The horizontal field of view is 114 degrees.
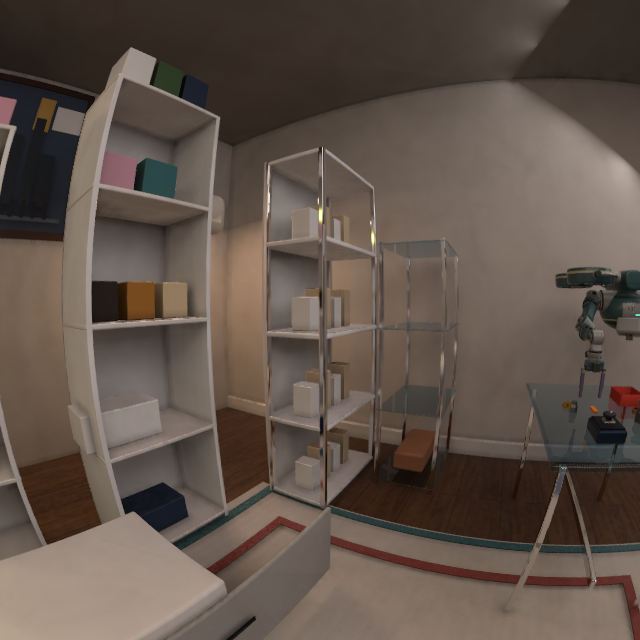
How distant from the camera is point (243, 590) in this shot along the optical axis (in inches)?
24.29

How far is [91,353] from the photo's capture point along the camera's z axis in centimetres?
92.4

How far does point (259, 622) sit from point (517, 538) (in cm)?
127.2

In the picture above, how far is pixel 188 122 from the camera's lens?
133.8cm

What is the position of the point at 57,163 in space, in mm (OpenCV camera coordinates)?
(-2000, -1192, 1674)

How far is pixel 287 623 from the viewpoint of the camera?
794mm

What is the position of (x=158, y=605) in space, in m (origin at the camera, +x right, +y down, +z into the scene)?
(-0.369, 0.652, 0.463)

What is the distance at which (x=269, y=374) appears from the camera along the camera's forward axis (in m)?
1.708

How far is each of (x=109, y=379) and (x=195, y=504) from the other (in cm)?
81.1

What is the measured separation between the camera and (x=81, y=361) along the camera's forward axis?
38.06 inches

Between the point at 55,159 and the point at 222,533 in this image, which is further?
the point at 55,159

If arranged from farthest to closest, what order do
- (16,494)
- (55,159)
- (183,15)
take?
1. (55,159)
2. (183,15)
3. (16,494)

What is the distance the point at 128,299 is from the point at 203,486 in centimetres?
107.4

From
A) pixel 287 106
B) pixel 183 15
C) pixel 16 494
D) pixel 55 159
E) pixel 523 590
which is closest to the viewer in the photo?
pixel 523 590

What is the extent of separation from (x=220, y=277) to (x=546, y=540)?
3.503 metres

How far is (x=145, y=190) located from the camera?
1158mm

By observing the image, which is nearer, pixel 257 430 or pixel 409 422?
pixel 409 422

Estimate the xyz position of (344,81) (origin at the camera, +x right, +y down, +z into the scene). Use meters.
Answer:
(0.202, -1.969, 2.154)

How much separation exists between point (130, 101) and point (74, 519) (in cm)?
215.0

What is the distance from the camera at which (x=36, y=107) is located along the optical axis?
4.531ft

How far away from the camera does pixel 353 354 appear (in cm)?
266.5

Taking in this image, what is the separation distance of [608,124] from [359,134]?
215.4cm

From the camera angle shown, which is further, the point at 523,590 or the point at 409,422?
the point at 409,422
